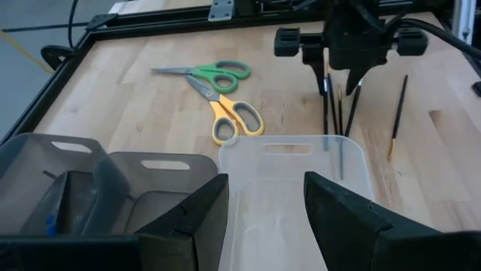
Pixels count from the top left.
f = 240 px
[request] my fingertips and the scissors at (216, 71), less than 20 cm apart?
[reply] No
